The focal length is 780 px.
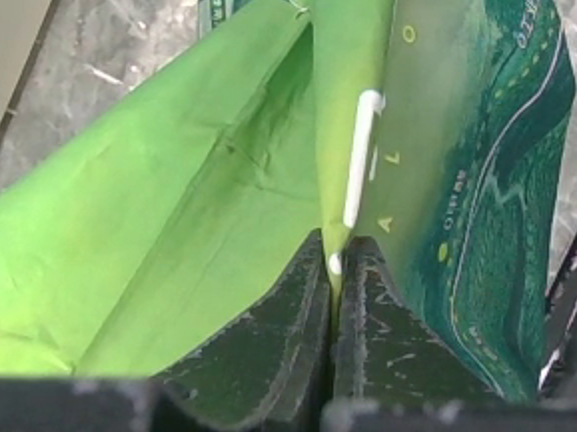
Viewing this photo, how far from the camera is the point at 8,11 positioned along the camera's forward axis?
12.30 inches

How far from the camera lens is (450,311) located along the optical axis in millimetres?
187

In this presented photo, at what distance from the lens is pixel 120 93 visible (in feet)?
1.091

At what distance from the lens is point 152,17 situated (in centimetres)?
33.3

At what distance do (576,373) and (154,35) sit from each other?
219 millimetres

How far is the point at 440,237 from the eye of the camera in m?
0.179

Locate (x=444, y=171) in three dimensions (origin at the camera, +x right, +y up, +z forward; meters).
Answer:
(0.036, 0.010, 0.176)

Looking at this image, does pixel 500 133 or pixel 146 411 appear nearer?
pixel 146 411

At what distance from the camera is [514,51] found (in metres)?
0.196

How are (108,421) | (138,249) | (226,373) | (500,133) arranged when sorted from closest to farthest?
(108,421), (226,373), (138,249), (500,133)

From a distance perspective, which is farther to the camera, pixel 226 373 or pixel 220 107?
pixel 220 107

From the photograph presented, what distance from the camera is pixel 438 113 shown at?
0.171 meters

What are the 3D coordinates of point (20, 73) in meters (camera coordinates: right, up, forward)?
(-0.112, 0.061, 0.340)

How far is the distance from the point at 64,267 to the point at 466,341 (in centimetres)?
9.5

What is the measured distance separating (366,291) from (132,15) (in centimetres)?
25.5

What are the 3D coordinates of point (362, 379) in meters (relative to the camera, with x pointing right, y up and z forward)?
(0.008, -0.017, 0.081)

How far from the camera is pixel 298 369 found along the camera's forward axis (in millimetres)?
85

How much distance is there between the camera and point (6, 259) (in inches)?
7.07

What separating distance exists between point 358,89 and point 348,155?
1.1 centimetres

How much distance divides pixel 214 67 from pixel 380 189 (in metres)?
0.052

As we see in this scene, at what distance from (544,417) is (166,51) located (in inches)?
12.35

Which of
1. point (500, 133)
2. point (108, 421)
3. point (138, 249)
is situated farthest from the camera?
point (500, 133)

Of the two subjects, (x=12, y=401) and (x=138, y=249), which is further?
(x=138, y=249)
